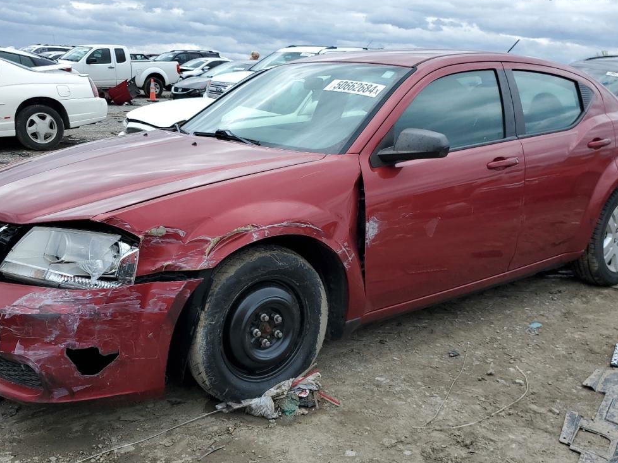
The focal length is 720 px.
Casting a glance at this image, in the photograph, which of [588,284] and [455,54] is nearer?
[455,54]

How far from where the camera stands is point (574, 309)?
190 inches

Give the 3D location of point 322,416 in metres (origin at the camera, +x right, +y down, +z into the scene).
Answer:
(0.06, 0.83, 3.21)

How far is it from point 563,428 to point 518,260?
1318 mm

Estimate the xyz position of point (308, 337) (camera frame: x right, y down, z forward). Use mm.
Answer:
(-3, 502, 3372)

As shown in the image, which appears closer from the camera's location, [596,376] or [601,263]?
[596,376]

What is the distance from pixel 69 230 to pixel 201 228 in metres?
0.51

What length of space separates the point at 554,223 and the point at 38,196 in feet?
9.95

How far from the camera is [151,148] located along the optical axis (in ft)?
12.1

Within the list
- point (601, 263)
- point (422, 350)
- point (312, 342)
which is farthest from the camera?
point (601, 263)

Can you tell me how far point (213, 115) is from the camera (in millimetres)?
4313

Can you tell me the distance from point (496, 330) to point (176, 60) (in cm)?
2604

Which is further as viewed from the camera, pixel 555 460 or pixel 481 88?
pixel 481 88

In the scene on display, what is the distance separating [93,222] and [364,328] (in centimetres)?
201

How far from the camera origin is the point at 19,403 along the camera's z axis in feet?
10.6

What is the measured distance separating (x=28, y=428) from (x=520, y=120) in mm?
3130

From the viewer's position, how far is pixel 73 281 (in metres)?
2.71

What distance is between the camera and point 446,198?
372 centimetres

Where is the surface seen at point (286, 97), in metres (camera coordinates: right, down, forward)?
(-0.13, -0.76, 4.09)

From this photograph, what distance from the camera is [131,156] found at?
11.5ft

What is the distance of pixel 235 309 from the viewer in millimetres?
3051

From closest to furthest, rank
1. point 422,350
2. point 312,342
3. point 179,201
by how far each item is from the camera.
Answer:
1. point 179,201
2. point 312,342
3. point 422,350

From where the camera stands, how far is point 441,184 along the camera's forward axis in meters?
3.71
